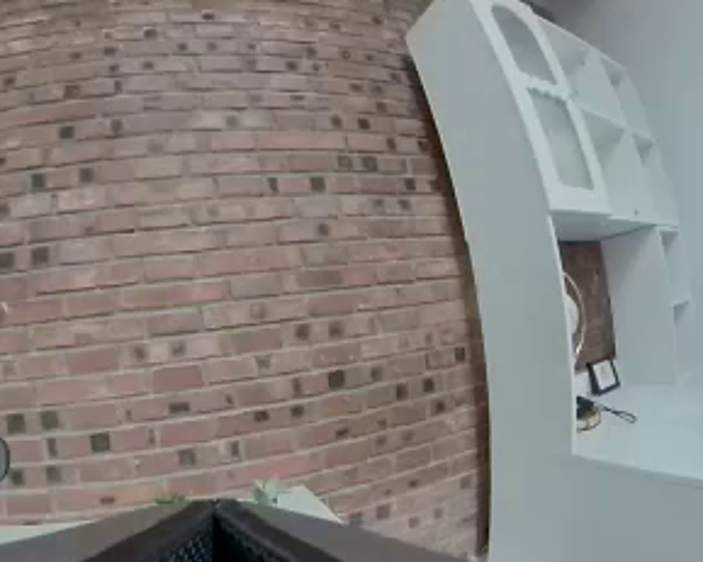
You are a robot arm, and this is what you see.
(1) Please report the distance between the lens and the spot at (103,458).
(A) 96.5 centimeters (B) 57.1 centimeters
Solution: (B)
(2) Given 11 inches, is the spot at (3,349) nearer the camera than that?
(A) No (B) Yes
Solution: (A)
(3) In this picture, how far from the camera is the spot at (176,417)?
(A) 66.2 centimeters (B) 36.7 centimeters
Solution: (A)
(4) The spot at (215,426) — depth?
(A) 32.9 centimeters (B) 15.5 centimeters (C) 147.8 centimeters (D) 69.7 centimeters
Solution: (D)
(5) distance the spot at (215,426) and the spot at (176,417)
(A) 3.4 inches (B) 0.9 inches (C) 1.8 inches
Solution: (A)
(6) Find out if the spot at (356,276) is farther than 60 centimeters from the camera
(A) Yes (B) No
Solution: (A)
